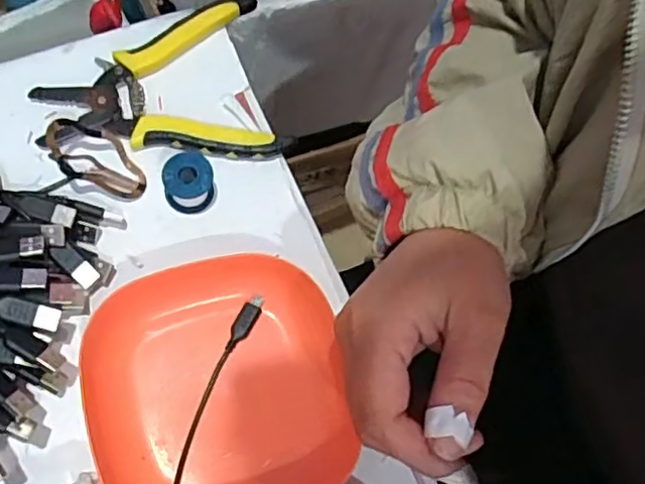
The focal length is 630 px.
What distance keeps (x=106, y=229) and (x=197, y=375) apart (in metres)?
0.106

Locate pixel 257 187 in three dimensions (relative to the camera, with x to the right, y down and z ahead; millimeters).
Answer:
(-42, -35, 402)

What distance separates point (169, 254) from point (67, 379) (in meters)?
0.095

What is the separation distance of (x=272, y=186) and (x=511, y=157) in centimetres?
15.1

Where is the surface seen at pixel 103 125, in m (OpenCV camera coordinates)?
(-0.140, -0.074, 0.393)

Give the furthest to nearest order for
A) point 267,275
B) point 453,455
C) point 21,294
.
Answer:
point 267,275 → point 21,294 → point 453,455

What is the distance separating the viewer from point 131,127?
0.400 meters

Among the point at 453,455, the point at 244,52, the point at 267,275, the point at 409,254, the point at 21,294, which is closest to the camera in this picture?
the point at 453,455

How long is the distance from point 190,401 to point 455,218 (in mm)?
172

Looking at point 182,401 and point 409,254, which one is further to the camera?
point 182,401

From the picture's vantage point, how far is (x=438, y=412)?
26.1cm

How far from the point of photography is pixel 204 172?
1.224ft

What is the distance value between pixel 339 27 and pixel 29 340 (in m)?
0.355

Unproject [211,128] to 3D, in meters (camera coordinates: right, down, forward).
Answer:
(-0.071, -0.072, 0.398)

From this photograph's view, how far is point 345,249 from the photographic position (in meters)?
0.977

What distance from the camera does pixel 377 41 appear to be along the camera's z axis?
0.572 m

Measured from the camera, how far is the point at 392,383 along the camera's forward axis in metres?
0.265

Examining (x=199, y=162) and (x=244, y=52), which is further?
(x=244, y=52)

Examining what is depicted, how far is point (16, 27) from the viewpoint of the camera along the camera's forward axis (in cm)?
74.2

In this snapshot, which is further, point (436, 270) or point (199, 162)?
point (199, 162)

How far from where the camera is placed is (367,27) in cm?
54.8

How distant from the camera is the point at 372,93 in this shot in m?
0.650

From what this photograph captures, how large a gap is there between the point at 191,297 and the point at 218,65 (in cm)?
17.1
